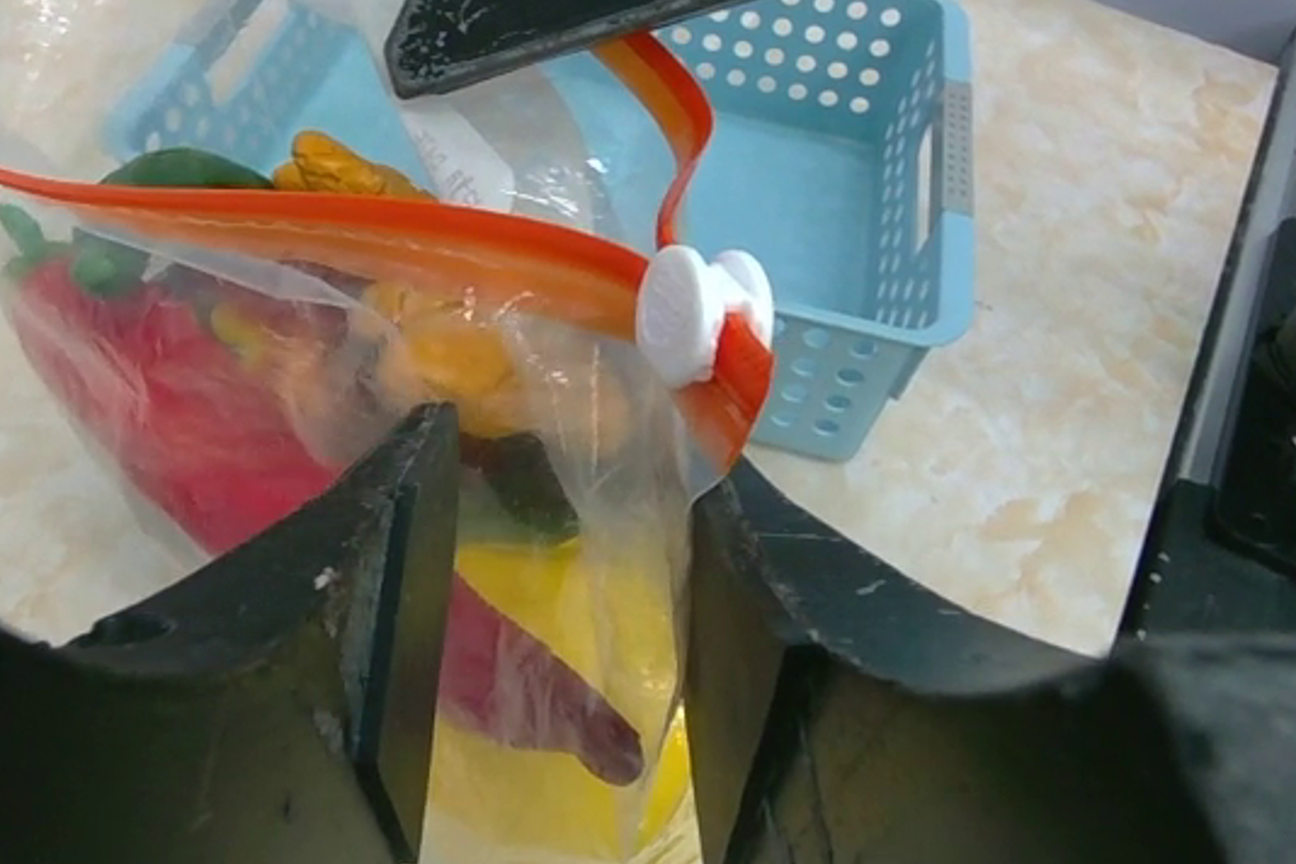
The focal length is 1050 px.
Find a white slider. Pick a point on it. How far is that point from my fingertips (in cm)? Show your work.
Where the fingertips would meet: pixel (553, 438), depth ≈ 14.9 cm
White slider: pixel (697, 290), depth ≈ 10.9 cm
Forward = object depth − fingertip depth = 10.9 − 14.9 = -4.0 cm
Right of the fingertips ≈ 1.5 cm
Down from the fingertips ≈ -2.0 cm
Total distance = √(forward² + right² + down²) = √((-4.0)² + 1.5² + (-2.0)²) = 4.7 cm
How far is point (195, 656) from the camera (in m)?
0.066
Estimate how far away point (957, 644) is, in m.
0.070
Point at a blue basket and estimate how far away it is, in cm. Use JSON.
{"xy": [833, 64], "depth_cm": 48.8}
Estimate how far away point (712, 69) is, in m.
0.505
